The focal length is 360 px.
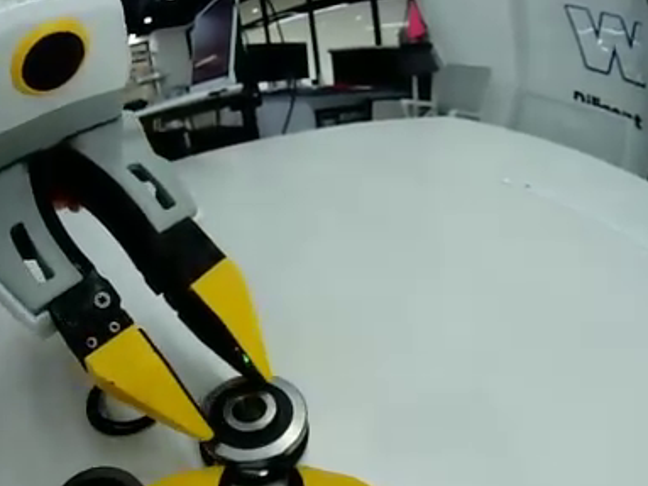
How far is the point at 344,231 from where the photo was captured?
287 mm

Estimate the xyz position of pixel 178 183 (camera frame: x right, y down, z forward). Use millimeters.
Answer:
(-57, -25, 134)

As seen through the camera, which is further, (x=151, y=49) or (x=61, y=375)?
(x=151, y=49)

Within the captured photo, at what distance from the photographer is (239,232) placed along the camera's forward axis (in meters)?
0.292

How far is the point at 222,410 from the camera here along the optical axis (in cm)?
11.7

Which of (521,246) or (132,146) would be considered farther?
(521,246)

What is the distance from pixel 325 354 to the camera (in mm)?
169

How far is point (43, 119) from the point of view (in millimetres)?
84

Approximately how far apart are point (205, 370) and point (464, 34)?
211.3cm

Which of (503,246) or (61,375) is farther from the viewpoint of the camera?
(503,246)

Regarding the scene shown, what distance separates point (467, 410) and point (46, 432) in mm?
198

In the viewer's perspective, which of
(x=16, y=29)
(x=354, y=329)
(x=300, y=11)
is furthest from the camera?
(x=300, y=11)

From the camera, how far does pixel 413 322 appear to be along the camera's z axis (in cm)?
19.0

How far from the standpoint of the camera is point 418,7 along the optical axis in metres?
1.814

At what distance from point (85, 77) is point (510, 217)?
345 millimetres

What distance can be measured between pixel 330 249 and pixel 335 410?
0.456 ft

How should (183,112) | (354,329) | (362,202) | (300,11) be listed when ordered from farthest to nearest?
(300,11) → (183,112) → (362,202) → (354,329)

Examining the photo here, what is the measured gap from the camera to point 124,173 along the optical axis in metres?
0.122

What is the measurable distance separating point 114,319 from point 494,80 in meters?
2.023

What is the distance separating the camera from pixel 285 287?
22.1cm

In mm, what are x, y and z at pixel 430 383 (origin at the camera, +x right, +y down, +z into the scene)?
(51, 63, 152)

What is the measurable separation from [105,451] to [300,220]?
23.4 cm

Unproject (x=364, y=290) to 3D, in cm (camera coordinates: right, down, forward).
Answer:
(2.5, 2.8, 21.6)
